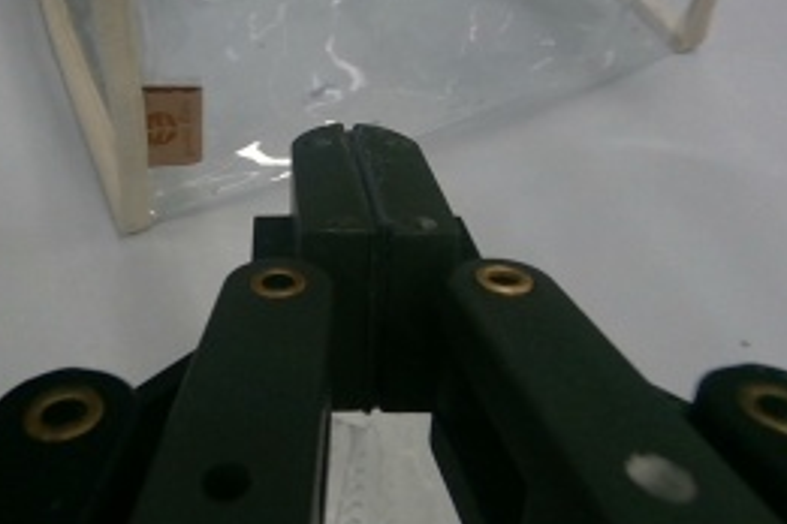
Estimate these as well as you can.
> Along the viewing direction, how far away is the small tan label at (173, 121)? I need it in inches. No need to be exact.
The small tan label at (173, 121) is at a depth of 8 inches.
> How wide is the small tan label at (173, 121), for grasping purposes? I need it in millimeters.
From the image, the width of the small tan label at (173, 121) is estimated at 15 millimeters.
